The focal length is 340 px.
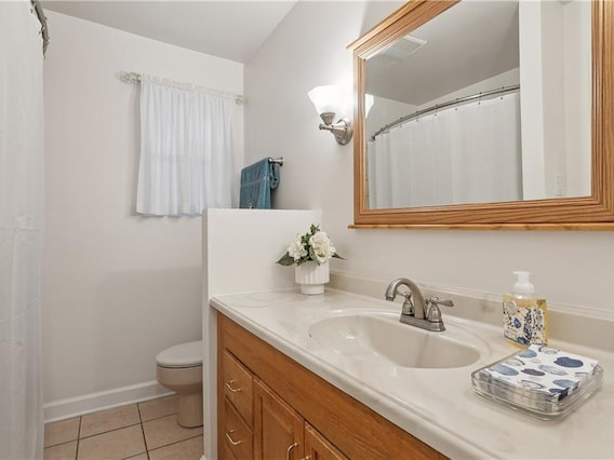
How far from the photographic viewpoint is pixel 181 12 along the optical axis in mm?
2073

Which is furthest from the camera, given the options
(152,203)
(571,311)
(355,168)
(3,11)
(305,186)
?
(152,203)

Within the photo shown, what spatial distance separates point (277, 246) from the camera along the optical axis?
1.62 meters

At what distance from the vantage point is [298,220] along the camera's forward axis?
1686 millimetres

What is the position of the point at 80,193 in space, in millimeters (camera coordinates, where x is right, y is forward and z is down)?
(-1396, 2179, -224)

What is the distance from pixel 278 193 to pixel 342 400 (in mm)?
1669

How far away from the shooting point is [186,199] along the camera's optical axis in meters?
2.41

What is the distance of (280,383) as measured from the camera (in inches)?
36.1

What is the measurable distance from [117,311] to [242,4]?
2.04 m

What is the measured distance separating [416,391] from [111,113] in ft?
8.02

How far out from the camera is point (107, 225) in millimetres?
2248

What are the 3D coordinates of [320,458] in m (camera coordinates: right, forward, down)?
(0.03, 0.75, 0.50)

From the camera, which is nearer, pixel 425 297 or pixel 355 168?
pixel 425 297

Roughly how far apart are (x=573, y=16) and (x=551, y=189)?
419 millimetres

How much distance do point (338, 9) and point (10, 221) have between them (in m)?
1.60

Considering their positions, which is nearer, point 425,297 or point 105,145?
point 425,297

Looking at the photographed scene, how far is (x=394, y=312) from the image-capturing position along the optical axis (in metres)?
1.15

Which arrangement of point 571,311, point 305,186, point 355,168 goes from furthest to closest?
point 305,186, point 355,168, point 571,311

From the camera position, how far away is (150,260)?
2359 mm

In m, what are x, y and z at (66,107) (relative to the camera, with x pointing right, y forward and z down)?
(-1.46, 2.15, -0.75)

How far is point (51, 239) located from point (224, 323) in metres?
1.44

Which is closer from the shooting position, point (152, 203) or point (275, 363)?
point (275, 363)

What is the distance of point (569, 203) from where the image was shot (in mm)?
803
